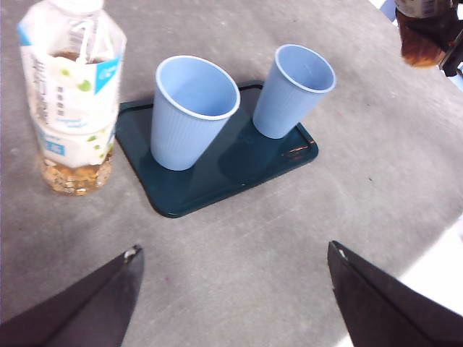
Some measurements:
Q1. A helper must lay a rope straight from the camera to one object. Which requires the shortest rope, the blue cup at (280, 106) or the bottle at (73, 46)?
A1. The bottle.

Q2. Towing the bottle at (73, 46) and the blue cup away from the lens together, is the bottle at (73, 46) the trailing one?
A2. Yes.

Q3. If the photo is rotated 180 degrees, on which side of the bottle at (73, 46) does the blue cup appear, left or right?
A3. Left.

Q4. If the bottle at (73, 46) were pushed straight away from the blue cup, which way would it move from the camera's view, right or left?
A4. Left.

